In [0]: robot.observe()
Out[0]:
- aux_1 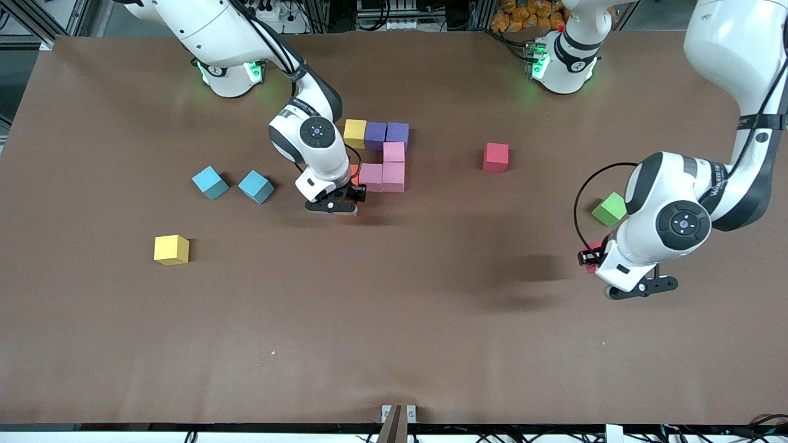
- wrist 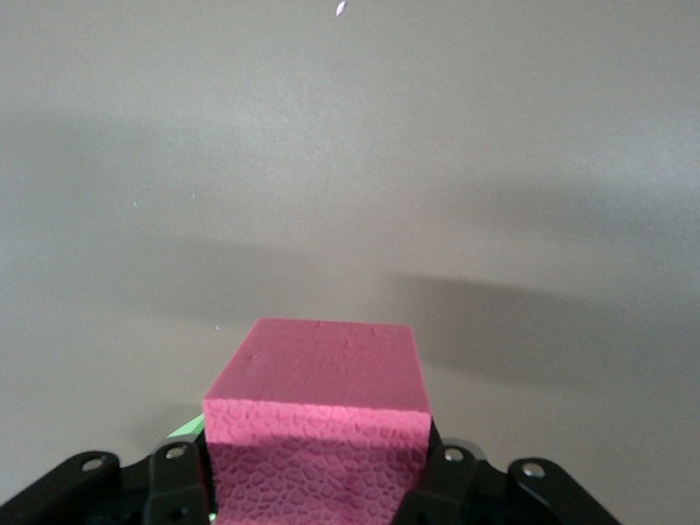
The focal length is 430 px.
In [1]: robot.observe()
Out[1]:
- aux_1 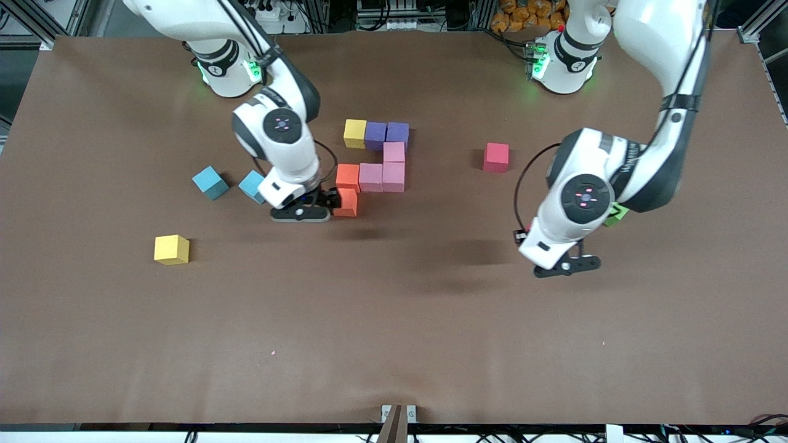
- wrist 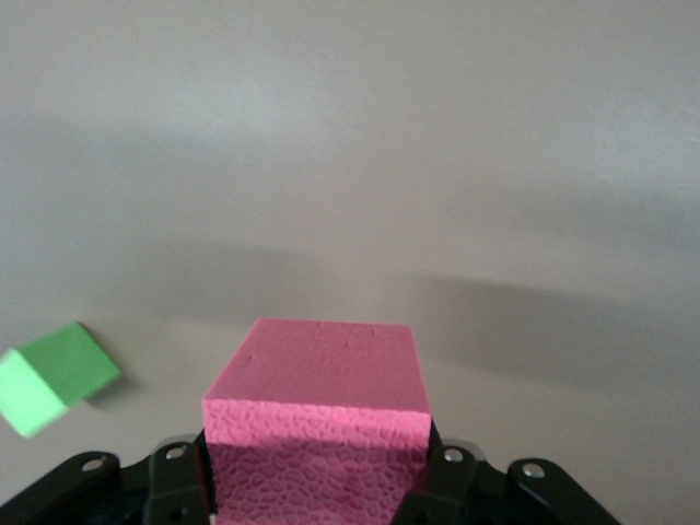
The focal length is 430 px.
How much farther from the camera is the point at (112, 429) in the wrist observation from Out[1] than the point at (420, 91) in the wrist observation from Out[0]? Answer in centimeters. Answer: 12.9 centimetres.
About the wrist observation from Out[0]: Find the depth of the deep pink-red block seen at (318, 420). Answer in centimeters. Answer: 11.2 centimetres.
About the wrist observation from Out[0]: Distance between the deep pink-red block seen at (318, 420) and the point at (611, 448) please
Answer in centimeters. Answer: 29.1 centimetres.
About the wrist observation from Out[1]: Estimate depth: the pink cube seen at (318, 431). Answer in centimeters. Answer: 11.2 centimetres.
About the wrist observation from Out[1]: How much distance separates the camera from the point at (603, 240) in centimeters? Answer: 28.3 centimetres.
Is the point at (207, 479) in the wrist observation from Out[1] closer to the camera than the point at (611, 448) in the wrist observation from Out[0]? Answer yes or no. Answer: Yes.
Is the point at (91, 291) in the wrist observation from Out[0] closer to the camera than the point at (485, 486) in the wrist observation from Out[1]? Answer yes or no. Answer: No.
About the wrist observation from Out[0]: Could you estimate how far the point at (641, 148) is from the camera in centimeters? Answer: 25.8 centimetres.
